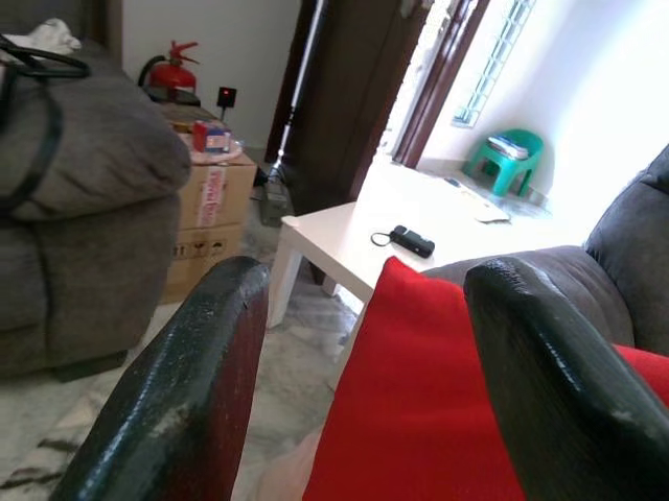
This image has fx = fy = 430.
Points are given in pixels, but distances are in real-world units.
Prompt: distance between the spot at (335, 224) and the spot at (534, 314)?
Response: roughly 39.1 inches

Prompt: Depth to the spot at (487, 375), please.
Response: That's 3.6 inches.

Prompt: What's nearer the camera in this picture, the spot at (204, 324) or the spot at (86, 159)?
Response: The spot at (204, 324).

Prompt: Would you say the spot at (8, 87) or the spot at (335, 224) is farther from the camera?
Response: The spot at (335, 224), by depth.

Prompt: Where along the depth axis is the spot at (111, 288), counting from the camera?
Response: 30.8 inches.

Prompt: What's the camera's distance to the spot at (534, 314)?
Response: 2.8 inches.

Prompt: How far off is the spot at (86, 159) from the spot at (204, 324)?
Response: That's roughly 25.7 inches.

